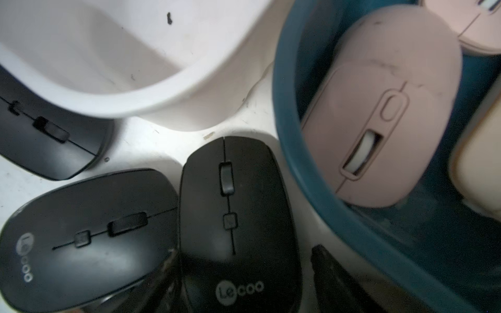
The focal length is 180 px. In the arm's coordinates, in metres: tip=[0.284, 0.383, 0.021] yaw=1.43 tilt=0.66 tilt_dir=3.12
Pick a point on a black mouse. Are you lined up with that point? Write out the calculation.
Black mouse: pixel (236, 216)
Going straight down, the gripper lands at: (249, 254)
Offset right in the image ≈ -0.005 m
Offset up in the image ≈ 0.021 m
Image right, in the arm's axes = (cos(yaw), sin(yaw)) = (cos(1.43), sin(1.43)) = (0.140, 0.990)
Image up, in the arm's axes = (-sin(yaw), cos(yaw)) = (-0.990, 0.140)
Move = offset right × image right + offset up × image up = -0.005 × (0.140, 0.990) + 0.021 × (-0.990, 0.140) = (-0.021, -0.002) m
Target = tip + move = (0.284, 0.383) + (-0.021, -0.002) = (0.263, 0.381) m
Distance to move = √((-0.021)² + (-0.002)²) = 0.021 m
Lined up (within 0.02 m)? 0.021 ≥ 0.02, so no
